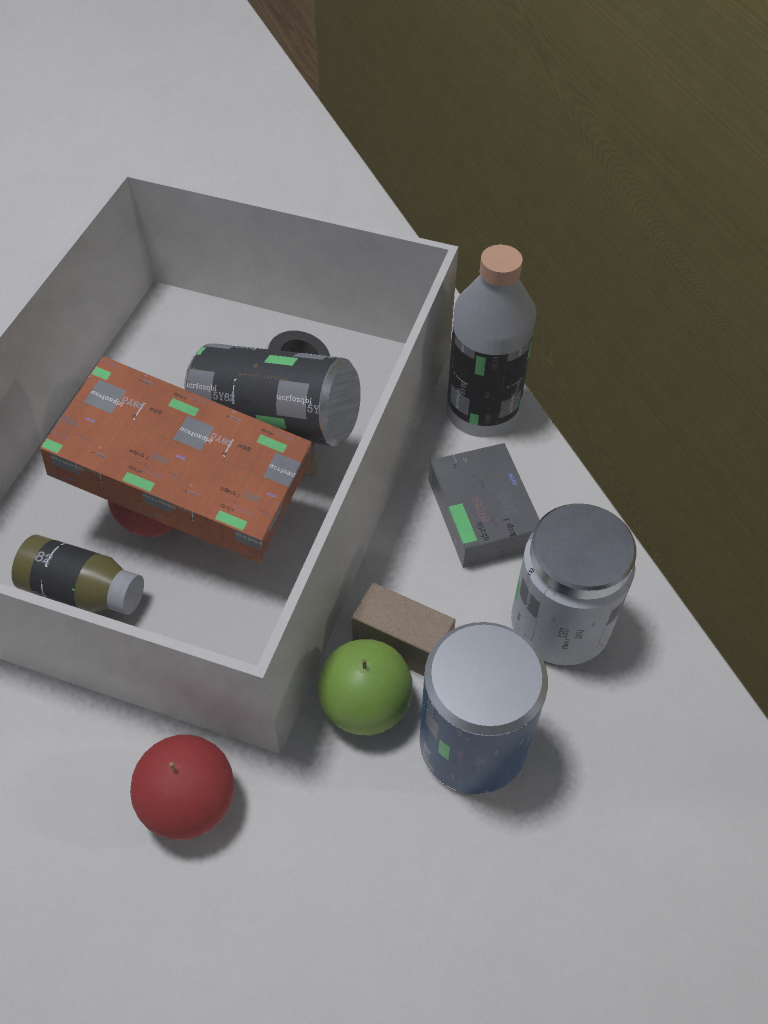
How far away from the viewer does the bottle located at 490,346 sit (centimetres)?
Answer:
In this image, the depth of the bottle located at 490,346 is roughly 73.9 centimetres.
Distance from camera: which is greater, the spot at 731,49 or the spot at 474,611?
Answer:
Of the spot at 731,49 and the spot at 474,611, the one with the larger depth is the spot at 731,49.
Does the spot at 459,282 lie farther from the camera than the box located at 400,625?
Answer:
Yes.
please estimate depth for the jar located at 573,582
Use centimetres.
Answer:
The depth at the jar located at 573,582 is 62.0 centimetres.
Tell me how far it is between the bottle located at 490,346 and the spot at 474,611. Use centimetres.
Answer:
The bottle located at 490,346 and the spot at 474,611 are 20.0 centimetres apart.
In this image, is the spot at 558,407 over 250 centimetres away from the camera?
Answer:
No.
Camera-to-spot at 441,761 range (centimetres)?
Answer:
The spot at 441,761 lies at roughly 62.4 centimetres from the camera.
